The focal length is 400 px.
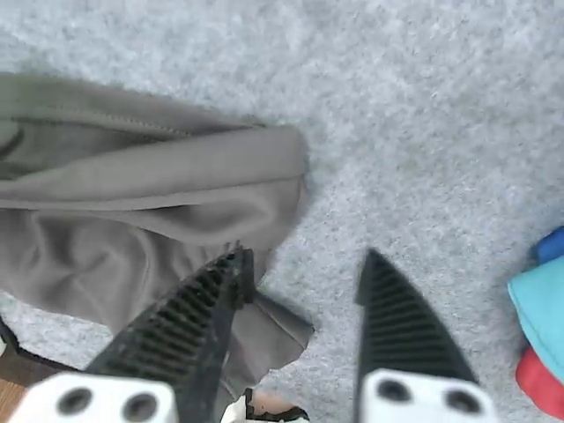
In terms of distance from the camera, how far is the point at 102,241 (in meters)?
0.199

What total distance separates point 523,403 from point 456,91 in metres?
0.224

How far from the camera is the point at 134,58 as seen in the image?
149 mm

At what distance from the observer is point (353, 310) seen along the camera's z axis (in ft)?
0.716

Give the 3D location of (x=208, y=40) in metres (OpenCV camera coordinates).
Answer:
(-0.025, -0.059, 0.143)

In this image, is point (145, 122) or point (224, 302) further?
point (145, 122)

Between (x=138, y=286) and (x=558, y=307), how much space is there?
18.7 centimetres

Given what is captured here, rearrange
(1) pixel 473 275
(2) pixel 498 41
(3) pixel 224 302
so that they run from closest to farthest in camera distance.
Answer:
(3) pixel 224 302, (2) pixel 498 41, (1) pixel 473 275

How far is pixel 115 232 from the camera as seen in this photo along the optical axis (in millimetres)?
196

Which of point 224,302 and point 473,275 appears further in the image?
point 473,275

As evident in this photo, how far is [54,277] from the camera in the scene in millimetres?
208

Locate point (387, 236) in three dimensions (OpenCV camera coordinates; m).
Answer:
(0.052, 0.014, 0.187)

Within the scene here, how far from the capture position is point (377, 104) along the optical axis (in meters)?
0.152

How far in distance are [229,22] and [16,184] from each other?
0.118 meters

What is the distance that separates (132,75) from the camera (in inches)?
5.99

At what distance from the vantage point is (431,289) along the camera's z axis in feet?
0.674

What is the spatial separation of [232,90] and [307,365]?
0.176m

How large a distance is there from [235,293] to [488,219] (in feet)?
0.405

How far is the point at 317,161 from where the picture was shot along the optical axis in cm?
16.8

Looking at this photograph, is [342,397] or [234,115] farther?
[342,397]

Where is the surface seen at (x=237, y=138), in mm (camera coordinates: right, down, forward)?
(-16, -28, 162)

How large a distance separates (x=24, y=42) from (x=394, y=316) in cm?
15.8

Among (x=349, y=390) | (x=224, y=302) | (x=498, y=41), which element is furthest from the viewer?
(x=349, y=390)
